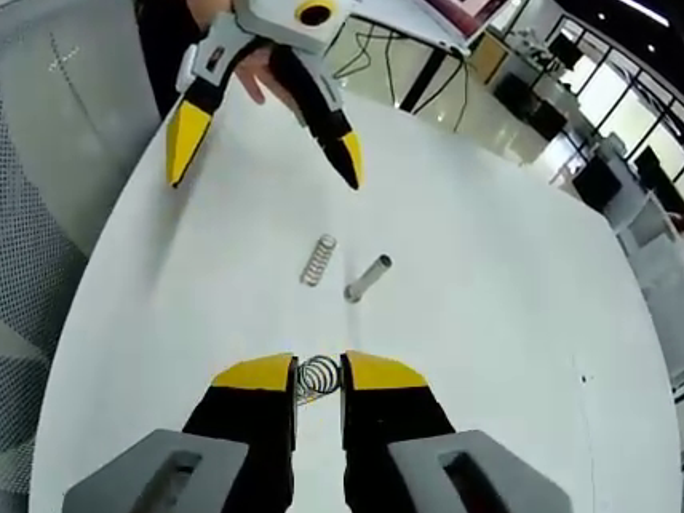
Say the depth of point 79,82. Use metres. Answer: 0.186 metres
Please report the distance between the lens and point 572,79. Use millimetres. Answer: 3831 millimetres
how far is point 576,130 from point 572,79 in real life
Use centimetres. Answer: 80.9 centimetres
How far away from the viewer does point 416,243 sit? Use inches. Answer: 14.6 inches
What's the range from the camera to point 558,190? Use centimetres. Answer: 75.8 centimetres
